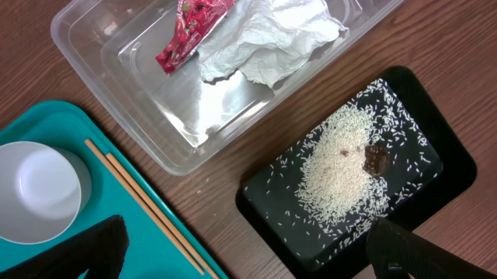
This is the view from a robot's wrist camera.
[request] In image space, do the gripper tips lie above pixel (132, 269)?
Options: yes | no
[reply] yes
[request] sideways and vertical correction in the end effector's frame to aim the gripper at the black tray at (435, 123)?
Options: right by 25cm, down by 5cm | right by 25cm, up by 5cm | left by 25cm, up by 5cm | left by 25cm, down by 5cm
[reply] right by 25cm, down by 5cm
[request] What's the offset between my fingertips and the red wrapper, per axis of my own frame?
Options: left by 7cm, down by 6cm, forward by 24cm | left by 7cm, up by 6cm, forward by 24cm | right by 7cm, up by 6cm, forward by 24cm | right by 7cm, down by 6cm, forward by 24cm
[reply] left by 7cm, up by 6cm, forward by 24cm
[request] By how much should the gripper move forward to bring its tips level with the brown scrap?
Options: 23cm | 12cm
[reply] 23cm
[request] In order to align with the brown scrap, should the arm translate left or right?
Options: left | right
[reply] right
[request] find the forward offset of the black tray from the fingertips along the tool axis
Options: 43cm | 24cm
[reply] 24cm
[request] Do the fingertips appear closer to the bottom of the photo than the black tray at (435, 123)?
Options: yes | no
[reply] yes
